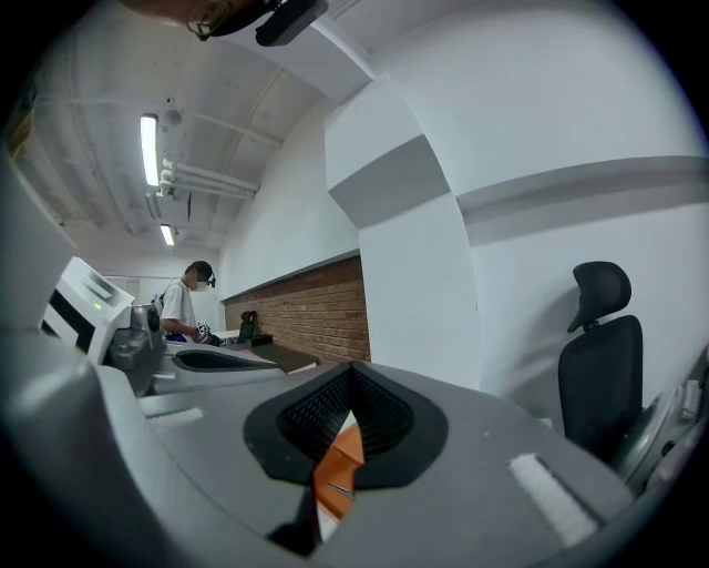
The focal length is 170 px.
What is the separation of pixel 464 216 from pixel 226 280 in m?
4.284

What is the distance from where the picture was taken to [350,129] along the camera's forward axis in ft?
1.840

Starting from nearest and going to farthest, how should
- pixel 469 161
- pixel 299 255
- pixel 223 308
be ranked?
pixel 469 161
pixel 299 255
pixel 223 308

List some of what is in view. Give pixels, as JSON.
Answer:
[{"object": "box", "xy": [341, 457]}]

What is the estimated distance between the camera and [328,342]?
3.882 ft

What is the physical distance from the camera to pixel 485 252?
1.759 feet

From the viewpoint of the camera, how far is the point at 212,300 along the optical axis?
411.9cm

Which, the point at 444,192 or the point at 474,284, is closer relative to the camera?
the point at 474,284

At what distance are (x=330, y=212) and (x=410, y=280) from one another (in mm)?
656

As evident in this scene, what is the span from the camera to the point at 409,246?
577 millimetres

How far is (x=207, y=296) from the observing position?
13.295 feet

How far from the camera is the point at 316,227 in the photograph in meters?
1.040

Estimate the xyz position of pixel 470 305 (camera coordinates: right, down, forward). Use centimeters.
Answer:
(33.7, 6.4, 44.3)

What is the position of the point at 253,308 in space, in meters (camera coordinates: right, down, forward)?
(-1.569, 0.374, 2.301)

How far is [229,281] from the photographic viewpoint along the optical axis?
296.3 cm

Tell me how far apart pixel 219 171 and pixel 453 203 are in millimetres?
3226

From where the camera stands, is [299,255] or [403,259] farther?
[299,255]

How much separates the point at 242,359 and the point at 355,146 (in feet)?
2.390
